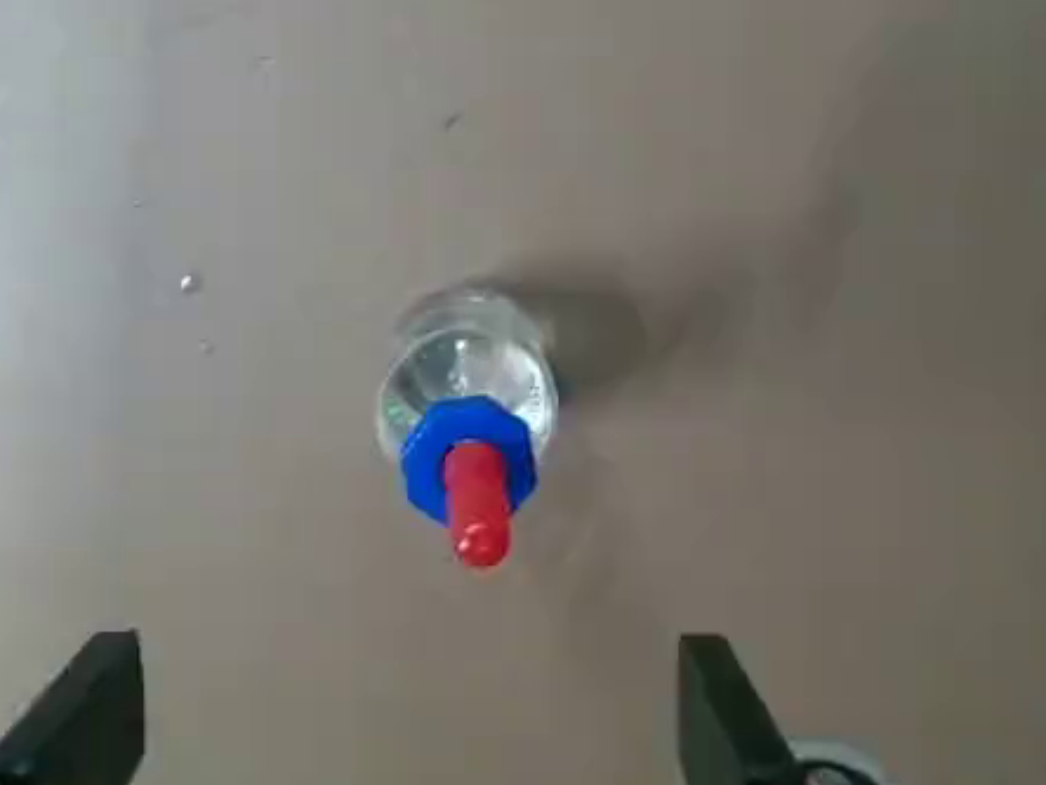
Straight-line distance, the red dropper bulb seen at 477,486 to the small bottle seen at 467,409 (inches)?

~1.0 inches.

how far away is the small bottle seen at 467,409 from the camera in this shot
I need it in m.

~0.237 metres.

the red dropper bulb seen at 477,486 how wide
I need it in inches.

~0.6 inches.

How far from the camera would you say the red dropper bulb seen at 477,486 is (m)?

~0.218 metres.

